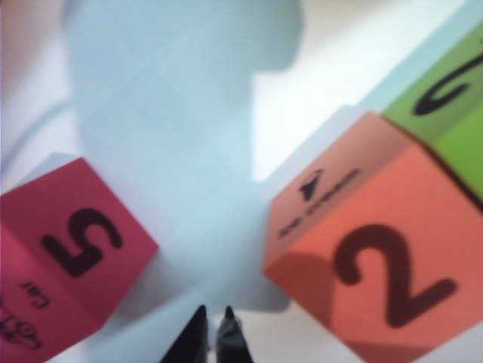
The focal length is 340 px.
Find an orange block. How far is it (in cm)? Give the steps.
Pixel: (374, 238)
Endpoints: (315, 316), (457, 185)
Apparent size = √((457 − 315)² + (316 − 185)²) = 193 px
Physical size ≈ 5.0 cm
Depth = focal length × physical size ÷ apparent size = 340 × 5.0 ÷ 193 = 8.8 cm
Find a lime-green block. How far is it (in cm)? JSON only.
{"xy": [462, 145], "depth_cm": 7.6}
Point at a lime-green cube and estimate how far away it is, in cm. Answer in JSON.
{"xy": [440, 110], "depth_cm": 8.6}
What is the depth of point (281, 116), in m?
0.129
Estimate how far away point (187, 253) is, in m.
0.155
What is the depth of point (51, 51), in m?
0.131
